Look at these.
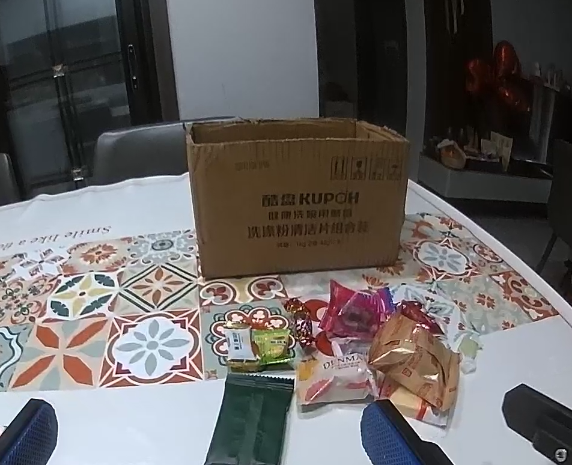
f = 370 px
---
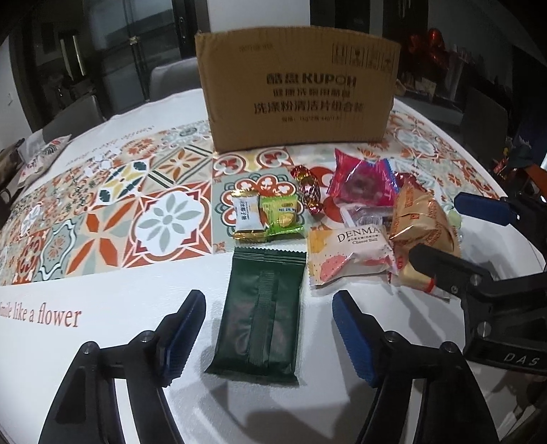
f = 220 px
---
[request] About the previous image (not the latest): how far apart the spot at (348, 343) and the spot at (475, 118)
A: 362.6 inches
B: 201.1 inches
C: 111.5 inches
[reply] C
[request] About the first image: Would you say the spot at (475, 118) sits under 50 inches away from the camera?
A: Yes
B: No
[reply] B
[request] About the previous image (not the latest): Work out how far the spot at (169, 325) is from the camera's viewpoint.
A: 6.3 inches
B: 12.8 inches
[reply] B
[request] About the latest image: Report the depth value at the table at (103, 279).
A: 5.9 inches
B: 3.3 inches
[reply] A
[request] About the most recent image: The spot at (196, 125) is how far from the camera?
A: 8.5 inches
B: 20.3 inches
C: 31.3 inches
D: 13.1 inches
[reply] D
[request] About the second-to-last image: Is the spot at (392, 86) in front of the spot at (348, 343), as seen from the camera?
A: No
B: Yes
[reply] A
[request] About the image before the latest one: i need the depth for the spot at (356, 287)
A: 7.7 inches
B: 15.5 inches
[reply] B
